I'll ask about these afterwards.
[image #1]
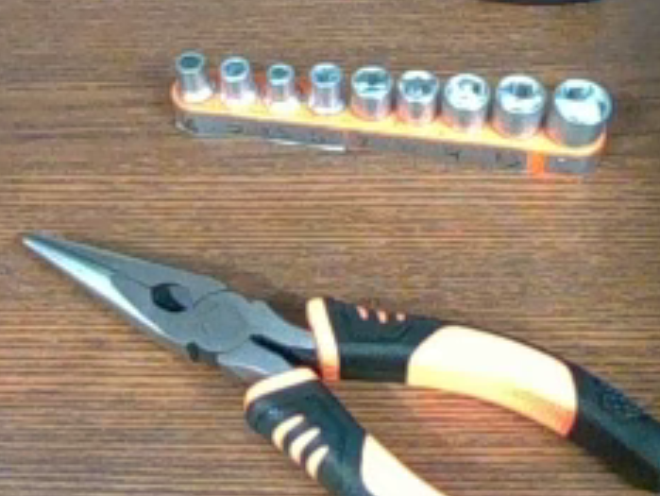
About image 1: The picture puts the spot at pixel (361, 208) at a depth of 9.9 in.
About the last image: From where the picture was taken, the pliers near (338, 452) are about 7.7 in away.
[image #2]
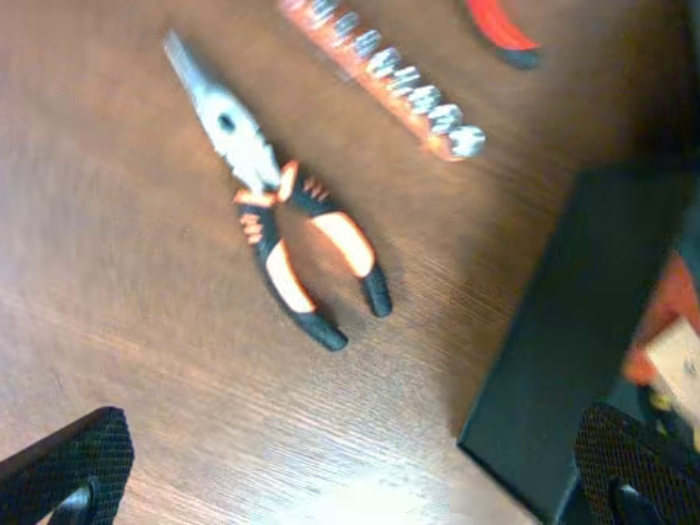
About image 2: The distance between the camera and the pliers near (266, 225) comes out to 8.7 in.
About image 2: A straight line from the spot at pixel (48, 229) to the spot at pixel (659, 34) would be 14.2 in long.
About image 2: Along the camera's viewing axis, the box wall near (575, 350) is 9.0 in out.
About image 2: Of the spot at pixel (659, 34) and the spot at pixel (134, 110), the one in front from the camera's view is the spot at pixel (134, 110).
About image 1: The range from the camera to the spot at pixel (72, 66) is 11.3 in.
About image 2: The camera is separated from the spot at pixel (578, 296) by 9.5 in.
